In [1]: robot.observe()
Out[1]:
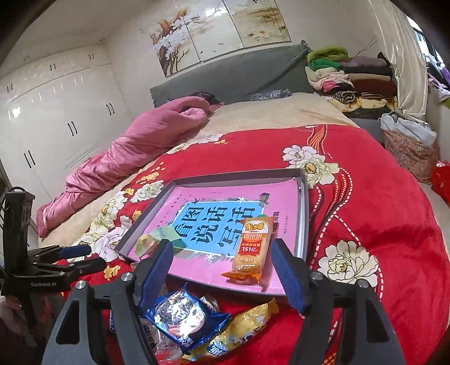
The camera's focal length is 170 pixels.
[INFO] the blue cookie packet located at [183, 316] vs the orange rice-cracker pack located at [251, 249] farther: the orange rice-cracker pack
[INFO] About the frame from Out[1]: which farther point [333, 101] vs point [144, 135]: point [333, 101]
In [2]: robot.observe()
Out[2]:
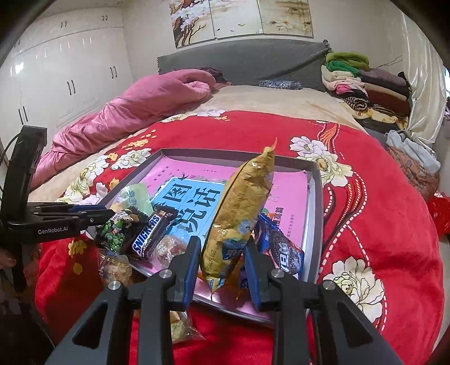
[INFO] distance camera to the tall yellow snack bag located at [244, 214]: 10.7 cm
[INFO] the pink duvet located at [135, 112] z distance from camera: 64.5 cm
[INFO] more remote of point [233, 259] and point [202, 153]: point [202, 153]
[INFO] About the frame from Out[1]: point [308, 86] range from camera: 143.7 cm
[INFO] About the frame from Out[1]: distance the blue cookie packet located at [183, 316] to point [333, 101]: 161.6 cm
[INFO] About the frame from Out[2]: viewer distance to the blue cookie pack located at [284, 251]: 12.9 cm
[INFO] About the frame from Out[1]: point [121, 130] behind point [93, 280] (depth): 211.5 cm
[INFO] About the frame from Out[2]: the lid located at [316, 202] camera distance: 18.9 cm
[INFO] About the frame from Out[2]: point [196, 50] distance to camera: 158.0 cm
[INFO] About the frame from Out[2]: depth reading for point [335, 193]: 21.5 cm
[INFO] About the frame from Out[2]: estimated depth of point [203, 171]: 30.2 cm
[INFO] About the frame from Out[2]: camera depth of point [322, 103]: 76.0 cm
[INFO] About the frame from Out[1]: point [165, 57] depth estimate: 180.2 cm
